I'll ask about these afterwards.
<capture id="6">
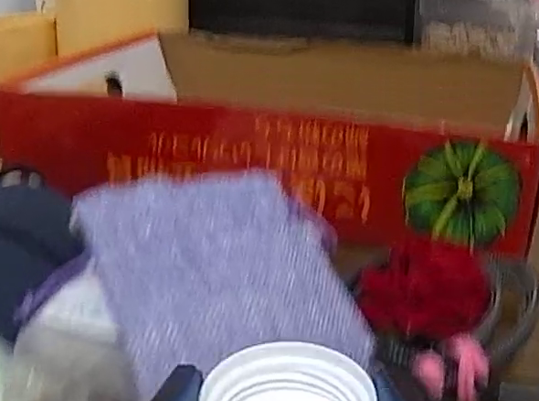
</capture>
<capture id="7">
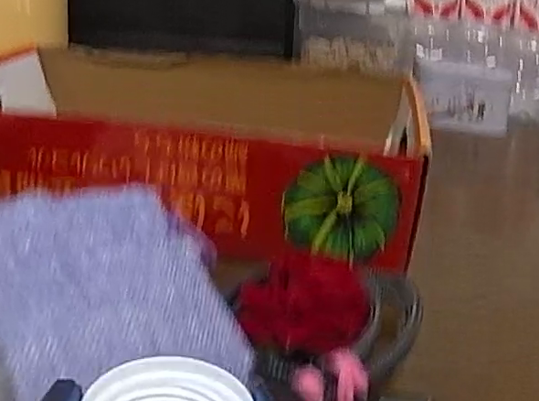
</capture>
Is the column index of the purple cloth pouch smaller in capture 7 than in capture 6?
Yes
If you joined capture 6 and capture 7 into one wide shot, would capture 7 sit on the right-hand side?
Yes
